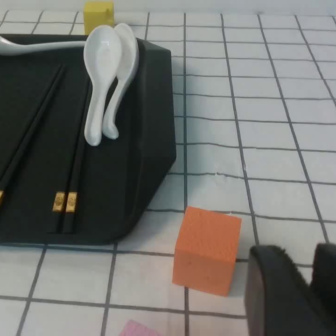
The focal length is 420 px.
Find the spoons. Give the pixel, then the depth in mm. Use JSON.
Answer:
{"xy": [98, 80], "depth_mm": 417}

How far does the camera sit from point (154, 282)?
0.266 metres

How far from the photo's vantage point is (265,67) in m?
0.480

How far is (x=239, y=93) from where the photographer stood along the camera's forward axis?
43.8cm

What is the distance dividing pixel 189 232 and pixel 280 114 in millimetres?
205

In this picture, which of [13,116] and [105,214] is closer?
[105,214]

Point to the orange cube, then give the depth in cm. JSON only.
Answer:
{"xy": [207, 249], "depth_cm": 24.5}

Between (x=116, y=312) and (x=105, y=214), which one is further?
(x=105, y=214)

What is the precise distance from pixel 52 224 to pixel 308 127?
0.810ft

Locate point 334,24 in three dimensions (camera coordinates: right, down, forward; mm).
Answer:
(210, -182, 566)

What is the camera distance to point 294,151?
0.372 meters

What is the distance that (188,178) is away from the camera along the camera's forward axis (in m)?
0.340

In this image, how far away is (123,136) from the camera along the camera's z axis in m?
0.373

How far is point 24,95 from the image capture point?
1.372 feet

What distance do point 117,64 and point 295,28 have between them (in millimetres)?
255

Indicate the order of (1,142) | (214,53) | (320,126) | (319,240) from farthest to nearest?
(214,53) → (320,126) → (1,142) → (319,240)

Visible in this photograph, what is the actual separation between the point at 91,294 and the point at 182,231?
0.069 meters

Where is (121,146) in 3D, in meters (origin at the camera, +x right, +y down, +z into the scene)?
(-0.040, -0.019, 0.363)

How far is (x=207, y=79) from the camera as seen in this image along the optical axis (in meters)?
0.457
